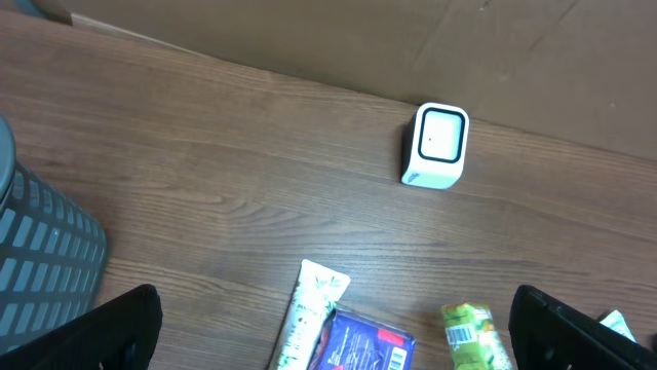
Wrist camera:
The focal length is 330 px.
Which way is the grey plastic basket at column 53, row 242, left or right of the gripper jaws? left
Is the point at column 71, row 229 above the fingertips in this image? yes
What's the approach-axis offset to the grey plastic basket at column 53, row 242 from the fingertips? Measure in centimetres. 20.1cm
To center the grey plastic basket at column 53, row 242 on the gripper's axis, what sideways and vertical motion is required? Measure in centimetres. left 27.7cm, down 12.4cm
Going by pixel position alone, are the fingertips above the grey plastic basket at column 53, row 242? no
